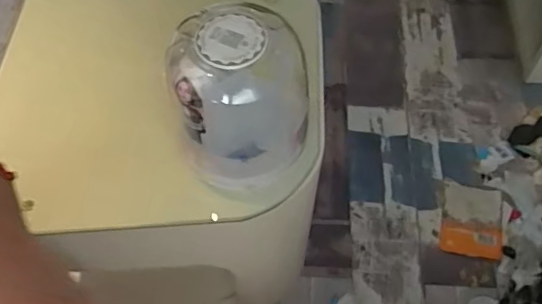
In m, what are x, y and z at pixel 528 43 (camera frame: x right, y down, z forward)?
(0.686, -0.290, 1.412)

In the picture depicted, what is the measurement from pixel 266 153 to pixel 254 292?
43.9cm

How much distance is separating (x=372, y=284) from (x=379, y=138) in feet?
1.27

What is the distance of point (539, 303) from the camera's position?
1136 millimetres

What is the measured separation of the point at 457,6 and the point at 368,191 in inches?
25.51

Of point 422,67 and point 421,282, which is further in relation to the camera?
point 422,67

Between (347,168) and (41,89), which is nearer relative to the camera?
(41,89)

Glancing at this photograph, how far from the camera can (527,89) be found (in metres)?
1.40

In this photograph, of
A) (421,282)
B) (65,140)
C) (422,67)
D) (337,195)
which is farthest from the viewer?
(422,67)

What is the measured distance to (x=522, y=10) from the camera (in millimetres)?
1451

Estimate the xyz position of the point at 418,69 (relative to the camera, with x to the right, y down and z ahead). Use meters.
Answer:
(0.407, -0.228, 1.463)

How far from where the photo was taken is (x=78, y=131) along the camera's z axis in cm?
89.3

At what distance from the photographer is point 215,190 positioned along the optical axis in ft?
2.45

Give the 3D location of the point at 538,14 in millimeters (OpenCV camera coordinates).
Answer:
(693, -357, 1372)

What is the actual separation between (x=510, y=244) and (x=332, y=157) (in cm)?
46.7

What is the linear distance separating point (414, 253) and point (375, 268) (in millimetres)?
95

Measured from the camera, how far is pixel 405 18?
60.07 inches

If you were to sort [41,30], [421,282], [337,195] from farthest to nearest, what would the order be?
[337,195] → [421,282] → [41,30]

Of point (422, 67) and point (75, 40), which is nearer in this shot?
point (75, 40)

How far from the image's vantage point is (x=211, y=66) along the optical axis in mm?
595

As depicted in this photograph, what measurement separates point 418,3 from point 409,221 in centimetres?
66.3

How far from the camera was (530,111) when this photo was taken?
1.35 meters

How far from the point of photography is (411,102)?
1.42 metres
